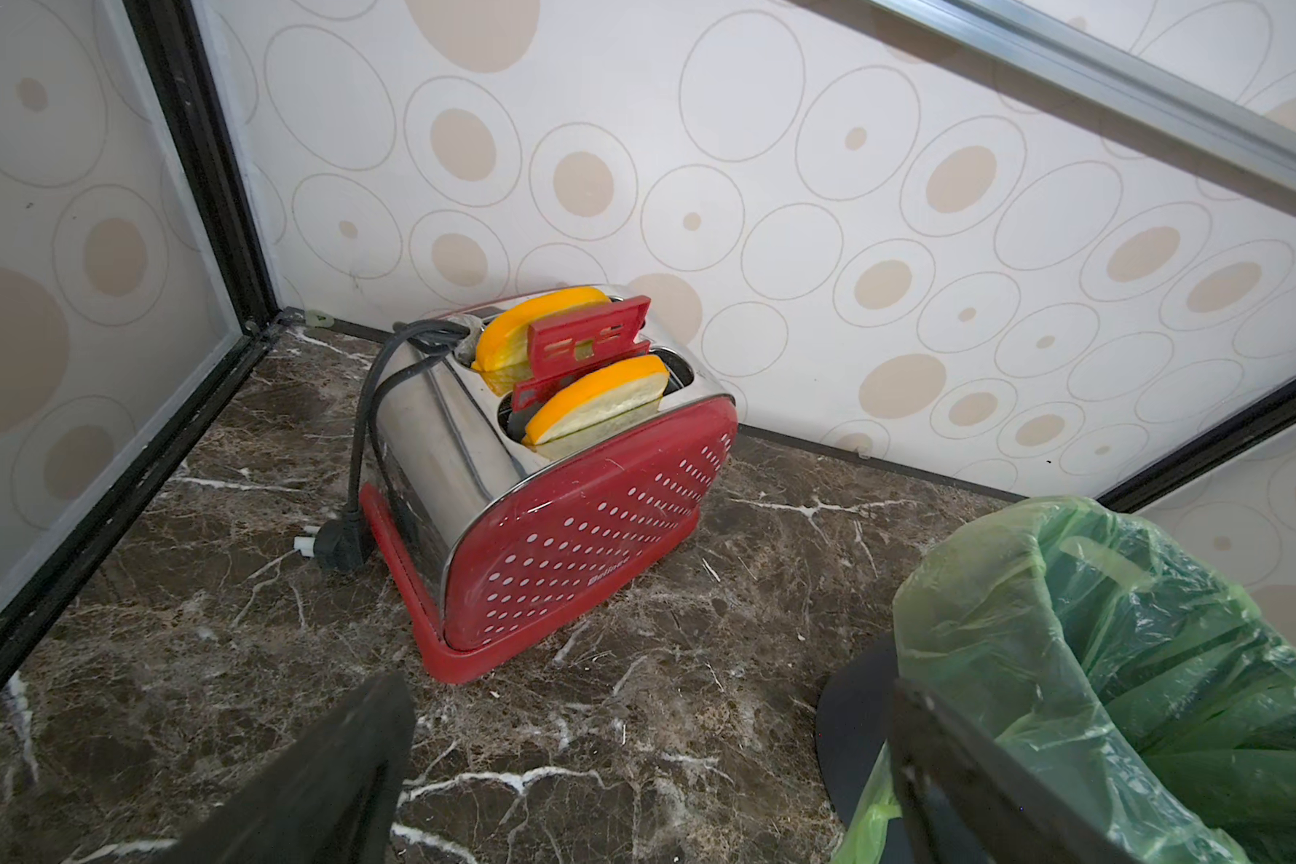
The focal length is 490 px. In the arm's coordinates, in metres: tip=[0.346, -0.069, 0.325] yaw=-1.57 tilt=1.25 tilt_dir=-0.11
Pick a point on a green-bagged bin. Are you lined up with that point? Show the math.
Green-bagged bin: at (1129, 671)
Going straight down, the gripper lands at: (494, 858)
Offset right in the image: about 0.400 m
Offset up in the image: about 0.088 m
Image right, in the arm's axes = (cos(yaw), sin(yaw)) = (cos(-1.57), sin(-1.57)) = (0.001, -1.000)
Image up, in the arm's axes = (-sin(yaw), cos(yaw)) = (1.000, 0.001)
Move = offset right * image right + offset up * image up = 0.400 * (0.001, -1.000) + 0.088 * (1.000, 0.001) = (0.088, -0.400) m
New position = tip + move = (0.346, -0.069) + (0.088, -0.400) = (0.434, -0.469) m
Length of the move = sqrt(0.088^2 + (-0.400)^2) = 0.410 m
Lined up (within 0.02 m)? 0.410 >= 0.02, so no
